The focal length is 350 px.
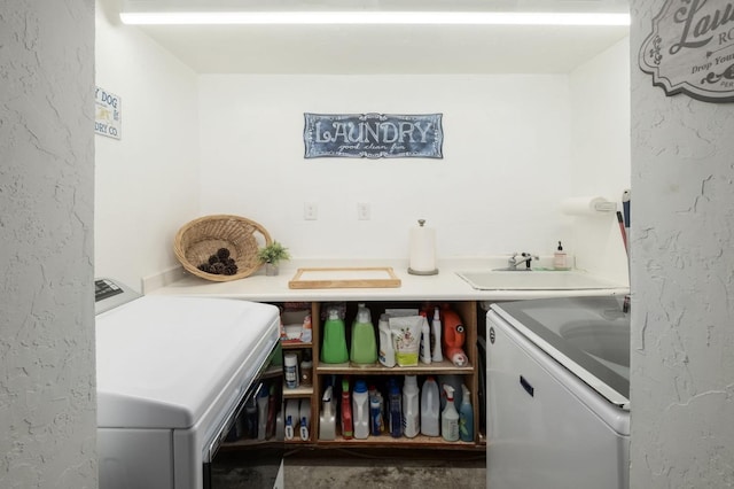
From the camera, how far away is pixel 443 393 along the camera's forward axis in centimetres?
165

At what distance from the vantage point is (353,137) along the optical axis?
2.06 meters

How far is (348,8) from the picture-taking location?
1.29 metres

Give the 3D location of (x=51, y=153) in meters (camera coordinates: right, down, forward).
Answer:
(-0.31, -0.09, 0.35)

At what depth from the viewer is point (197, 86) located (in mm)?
2033

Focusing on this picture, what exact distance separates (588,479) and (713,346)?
0.43m

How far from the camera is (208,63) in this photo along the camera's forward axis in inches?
74.8

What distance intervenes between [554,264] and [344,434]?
4.81 ft

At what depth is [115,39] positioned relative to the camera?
4.61ft

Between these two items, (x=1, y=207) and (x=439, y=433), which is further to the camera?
(x=439, y=433)

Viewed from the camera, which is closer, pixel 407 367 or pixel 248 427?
pixel 248 427

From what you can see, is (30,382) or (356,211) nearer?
(30,382)

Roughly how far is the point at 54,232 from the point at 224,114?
193 cm

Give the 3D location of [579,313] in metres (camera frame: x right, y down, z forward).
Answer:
(0.62, 0.20, 1.03)

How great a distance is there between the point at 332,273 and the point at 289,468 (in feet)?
3.07

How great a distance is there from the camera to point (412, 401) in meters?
1.61

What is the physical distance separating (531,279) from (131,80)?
84.4 inches

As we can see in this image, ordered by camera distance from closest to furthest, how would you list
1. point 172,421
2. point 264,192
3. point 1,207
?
point 1,207
point 172,421
point 264,192

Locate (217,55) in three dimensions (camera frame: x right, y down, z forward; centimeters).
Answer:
(-77, -97, 181)

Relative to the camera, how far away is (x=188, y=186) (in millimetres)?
1945

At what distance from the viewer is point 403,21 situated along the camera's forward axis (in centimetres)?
137

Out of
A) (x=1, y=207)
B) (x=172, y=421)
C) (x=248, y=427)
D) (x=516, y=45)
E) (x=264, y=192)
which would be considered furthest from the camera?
(x=264, y=192)

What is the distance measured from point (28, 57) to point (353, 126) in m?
1.82
